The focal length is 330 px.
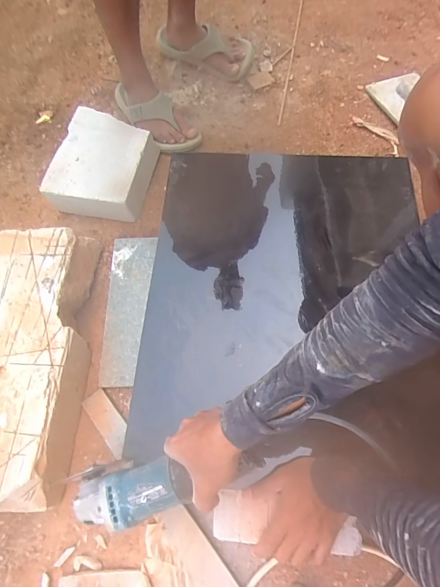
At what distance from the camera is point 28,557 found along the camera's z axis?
51.4 centimetres

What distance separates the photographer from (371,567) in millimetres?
487

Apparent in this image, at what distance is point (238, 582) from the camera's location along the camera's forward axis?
0.48m

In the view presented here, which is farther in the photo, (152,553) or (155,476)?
(152,553)

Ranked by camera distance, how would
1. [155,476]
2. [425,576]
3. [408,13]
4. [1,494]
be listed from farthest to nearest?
1. [408,13]
2. [1,494]
3. [155,476]
4. [425,576]

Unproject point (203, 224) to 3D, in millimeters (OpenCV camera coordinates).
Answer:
(-31, -131, 630)

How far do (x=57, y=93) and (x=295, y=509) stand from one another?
1.17m

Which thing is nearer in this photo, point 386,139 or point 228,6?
point 386,139

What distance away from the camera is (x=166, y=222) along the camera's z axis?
632 mm

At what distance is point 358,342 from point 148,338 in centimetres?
35.1

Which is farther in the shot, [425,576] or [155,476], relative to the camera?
[155,476]

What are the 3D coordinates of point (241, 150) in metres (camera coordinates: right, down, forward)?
(0.052, -0.354, 0.827)

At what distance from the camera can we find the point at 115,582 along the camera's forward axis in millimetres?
492

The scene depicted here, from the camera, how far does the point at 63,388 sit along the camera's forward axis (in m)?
0.53

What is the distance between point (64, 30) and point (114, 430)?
4.100ft

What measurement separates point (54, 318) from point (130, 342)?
0.13 m

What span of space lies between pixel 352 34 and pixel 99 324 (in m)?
1.10

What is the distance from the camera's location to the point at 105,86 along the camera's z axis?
3.226 feet

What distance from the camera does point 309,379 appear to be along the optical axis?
0.988 feet

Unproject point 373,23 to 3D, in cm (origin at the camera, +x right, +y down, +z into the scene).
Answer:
(46.3, -81.5, 100.8)

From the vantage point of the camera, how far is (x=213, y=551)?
1.608ft

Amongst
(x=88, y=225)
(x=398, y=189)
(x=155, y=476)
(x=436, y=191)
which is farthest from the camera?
(x=88, y=225)

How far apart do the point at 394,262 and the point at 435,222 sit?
0.134ft
